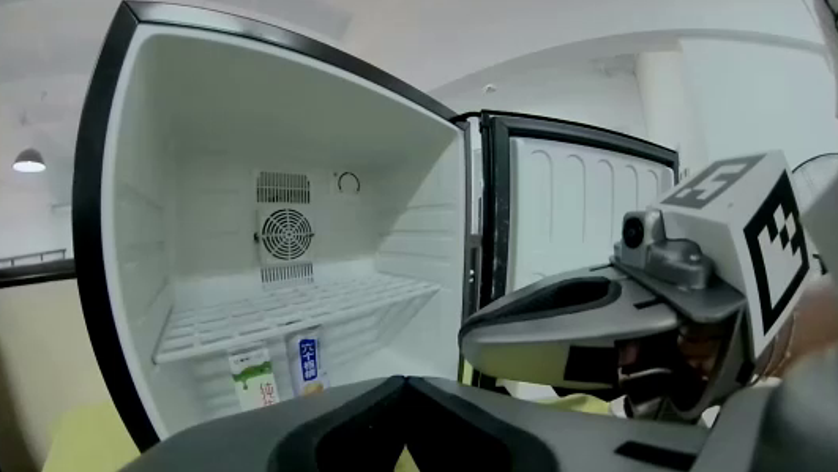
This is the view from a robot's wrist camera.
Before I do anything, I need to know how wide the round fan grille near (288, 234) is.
About 8.1 cm across.
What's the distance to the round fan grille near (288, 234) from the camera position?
Somewhere near 35.7 cm.
